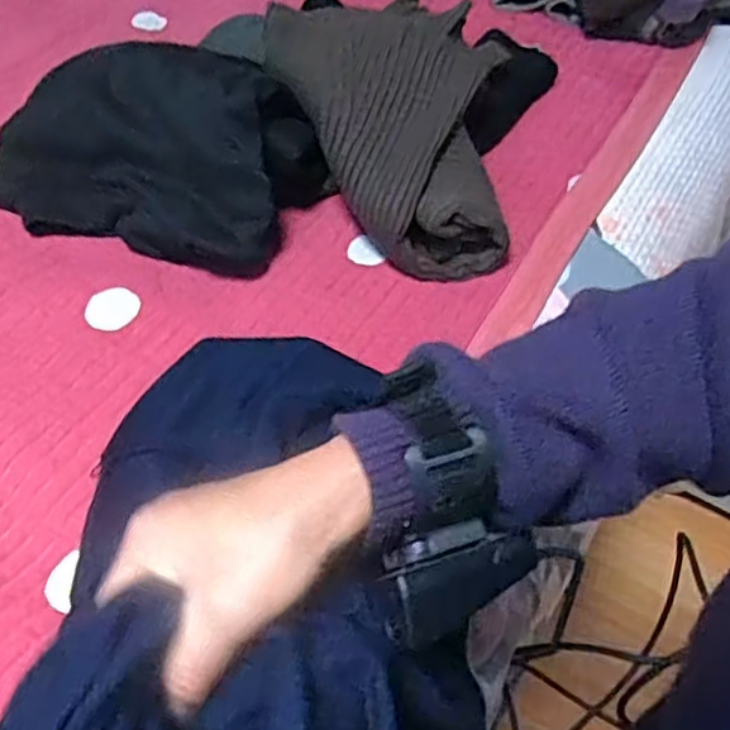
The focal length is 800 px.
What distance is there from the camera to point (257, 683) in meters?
0.294

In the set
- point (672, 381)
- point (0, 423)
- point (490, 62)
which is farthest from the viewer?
point (490, 62)

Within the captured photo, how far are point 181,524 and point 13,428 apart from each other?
1.091 ft

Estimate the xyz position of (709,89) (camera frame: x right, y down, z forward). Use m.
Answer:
(0.390, -0.313, 0.905)

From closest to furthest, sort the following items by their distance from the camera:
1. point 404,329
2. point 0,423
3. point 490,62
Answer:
point 0,423, point 404,329, point 490,62

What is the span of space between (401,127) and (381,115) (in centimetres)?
2.3

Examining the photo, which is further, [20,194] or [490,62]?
[490,62]

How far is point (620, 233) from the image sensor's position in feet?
2.467

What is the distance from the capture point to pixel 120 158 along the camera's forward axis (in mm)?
686

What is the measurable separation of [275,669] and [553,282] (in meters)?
0.490

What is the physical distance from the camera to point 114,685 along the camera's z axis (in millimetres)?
262

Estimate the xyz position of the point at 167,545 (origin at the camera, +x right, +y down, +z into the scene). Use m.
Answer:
(-0.073, 0.066, 0.296)

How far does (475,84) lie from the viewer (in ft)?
2.524

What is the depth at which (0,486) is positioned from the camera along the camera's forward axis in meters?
0.546

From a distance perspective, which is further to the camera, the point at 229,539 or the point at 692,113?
the point at 692,113

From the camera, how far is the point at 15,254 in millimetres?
663

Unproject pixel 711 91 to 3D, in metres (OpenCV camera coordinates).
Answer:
(0.392, -0.310, 0.905)

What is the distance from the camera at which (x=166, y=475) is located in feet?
1.711

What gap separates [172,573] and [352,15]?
566 mm

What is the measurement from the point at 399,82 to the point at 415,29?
49 millimetres

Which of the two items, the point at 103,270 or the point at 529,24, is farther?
the point at 529,24

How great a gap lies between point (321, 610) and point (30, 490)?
0.314 meters

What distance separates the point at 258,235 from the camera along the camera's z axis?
2.176 feet
